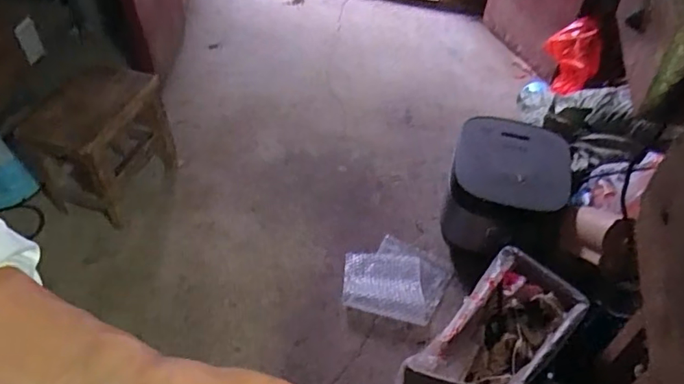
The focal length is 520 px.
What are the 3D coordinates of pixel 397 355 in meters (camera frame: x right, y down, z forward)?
(0.114, 0.334, 1.061)

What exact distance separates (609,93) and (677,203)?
963mm

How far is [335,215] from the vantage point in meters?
1.335

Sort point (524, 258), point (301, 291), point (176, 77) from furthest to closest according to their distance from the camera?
point (176, 77) → point (301, 291) → point (524, 258)

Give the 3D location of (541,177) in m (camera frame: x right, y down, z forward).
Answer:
(0.416, -0.030, 1.082)

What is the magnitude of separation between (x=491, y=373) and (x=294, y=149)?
79.5cm

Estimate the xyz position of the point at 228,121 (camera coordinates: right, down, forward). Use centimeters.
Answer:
(-30.0, -18.7, 139.2)

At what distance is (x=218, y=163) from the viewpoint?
4.342 feet

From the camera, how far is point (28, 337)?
11.92 inches

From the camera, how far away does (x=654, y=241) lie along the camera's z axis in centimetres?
46.4

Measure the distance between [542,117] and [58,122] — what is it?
114.2cm

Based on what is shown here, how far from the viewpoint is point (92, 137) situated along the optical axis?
3.501 ft

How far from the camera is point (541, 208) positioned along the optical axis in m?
1.070

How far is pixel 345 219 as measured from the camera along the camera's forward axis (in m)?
1.318

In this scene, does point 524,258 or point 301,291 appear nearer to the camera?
point 524,258

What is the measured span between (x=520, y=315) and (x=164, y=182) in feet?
2.873

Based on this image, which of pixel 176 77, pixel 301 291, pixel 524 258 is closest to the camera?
pixel 524 258

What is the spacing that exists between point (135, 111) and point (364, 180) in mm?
599

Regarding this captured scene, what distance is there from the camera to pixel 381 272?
1.207 metres

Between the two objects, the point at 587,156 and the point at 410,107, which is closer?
the point at 587,156

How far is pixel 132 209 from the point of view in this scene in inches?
49.78

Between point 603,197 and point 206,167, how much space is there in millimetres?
940

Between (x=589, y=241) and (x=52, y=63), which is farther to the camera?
(x=52, y=63)
